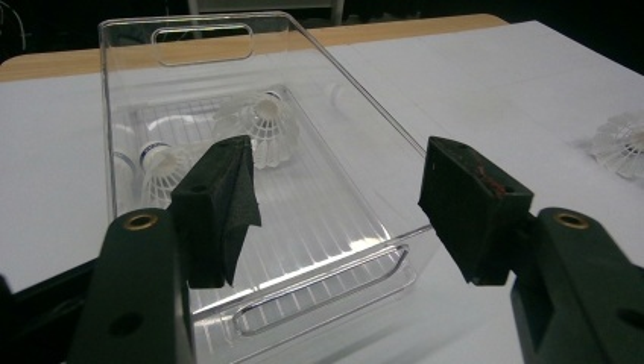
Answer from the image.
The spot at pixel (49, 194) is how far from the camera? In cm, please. 23.0
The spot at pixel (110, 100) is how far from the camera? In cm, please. 18.8
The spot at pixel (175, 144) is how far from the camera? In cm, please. 27.8
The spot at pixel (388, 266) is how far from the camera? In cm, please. 18.2
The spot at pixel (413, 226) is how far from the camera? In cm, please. 24.7
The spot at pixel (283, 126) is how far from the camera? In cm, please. 29.1
